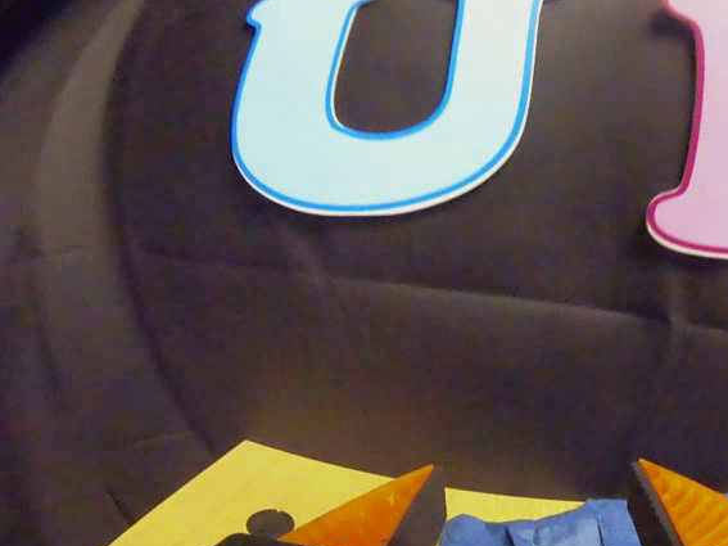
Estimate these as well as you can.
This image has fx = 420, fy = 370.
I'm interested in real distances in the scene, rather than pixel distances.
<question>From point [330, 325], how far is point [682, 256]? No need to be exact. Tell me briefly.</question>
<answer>0.32m</answer>
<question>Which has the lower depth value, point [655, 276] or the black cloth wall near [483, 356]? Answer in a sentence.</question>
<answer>Point [655, 276] sits closer.</answer>
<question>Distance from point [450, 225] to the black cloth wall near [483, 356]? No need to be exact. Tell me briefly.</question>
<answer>Somewhere around 0.13m.</answer>
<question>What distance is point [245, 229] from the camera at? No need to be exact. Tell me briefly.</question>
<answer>0.41m or so.</answer>
